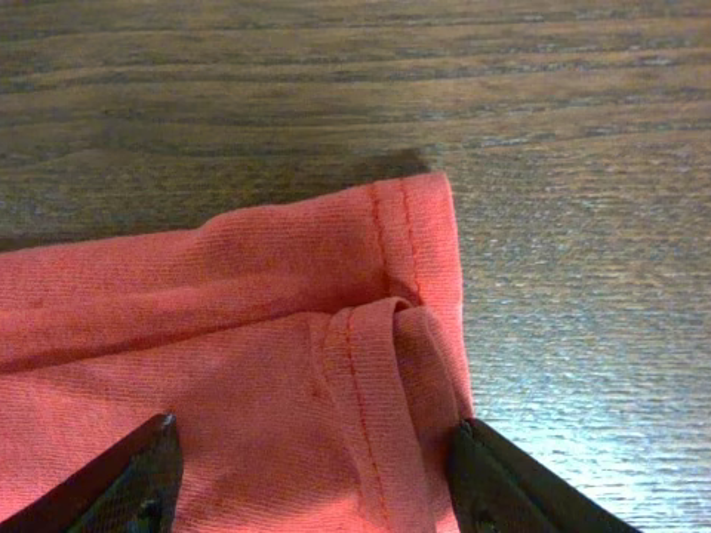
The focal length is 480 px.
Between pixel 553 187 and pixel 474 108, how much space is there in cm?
2.4

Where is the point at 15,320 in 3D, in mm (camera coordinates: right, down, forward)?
(-69, 11, 91)

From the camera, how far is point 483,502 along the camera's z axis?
0.264 ft

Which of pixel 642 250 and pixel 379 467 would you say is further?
pixel 642 250

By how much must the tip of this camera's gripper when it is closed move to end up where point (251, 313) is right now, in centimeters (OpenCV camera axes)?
(-1.2, -2.5, 0.0)

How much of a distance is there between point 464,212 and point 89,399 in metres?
0.085

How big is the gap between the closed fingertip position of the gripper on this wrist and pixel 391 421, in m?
0.018

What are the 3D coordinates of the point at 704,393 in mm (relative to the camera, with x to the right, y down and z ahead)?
(76, 28, 111)

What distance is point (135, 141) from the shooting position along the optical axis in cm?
9.9

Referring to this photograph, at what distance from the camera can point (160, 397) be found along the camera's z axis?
0.297 ft

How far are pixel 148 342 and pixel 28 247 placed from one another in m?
0.035

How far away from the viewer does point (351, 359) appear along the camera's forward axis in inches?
3.41

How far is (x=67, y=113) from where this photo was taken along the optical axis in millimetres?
97

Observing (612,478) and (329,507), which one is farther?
(612,478)

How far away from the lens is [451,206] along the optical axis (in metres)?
0.093

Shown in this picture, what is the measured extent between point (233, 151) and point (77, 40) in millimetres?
41

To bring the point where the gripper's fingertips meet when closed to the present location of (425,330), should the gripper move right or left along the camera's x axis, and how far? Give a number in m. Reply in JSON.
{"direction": "right", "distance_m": 0.021}

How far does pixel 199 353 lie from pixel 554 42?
9.7cm

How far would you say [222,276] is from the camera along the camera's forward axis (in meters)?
0.093

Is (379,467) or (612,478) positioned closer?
(379,467)

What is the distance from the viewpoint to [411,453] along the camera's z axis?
0.284 feet

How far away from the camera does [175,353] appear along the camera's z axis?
0.301ft

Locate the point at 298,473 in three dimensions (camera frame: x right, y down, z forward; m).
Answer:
(-0.011, 0.039, 0.090)

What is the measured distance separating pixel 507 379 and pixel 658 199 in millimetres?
50
